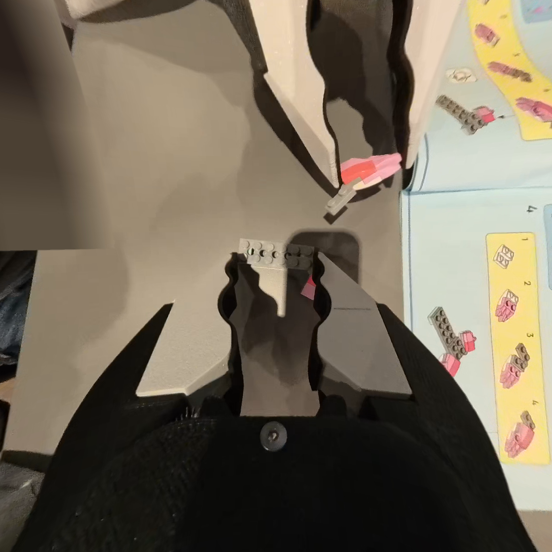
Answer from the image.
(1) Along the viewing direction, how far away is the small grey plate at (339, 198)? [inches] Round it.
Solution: 5 inches
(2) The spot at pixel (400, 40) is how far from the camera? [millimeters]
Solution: 89 millimeters
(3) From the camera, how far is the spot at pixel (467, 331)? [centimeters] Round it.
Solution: 15 centimeters
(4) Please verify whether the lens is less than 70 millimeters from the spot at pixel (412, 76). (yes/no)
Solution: no
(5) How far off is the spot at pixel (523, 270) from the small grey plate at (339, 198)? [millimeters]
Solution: 132 millimeters
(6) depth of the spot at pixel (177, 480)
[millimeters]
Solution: 44 millimeters
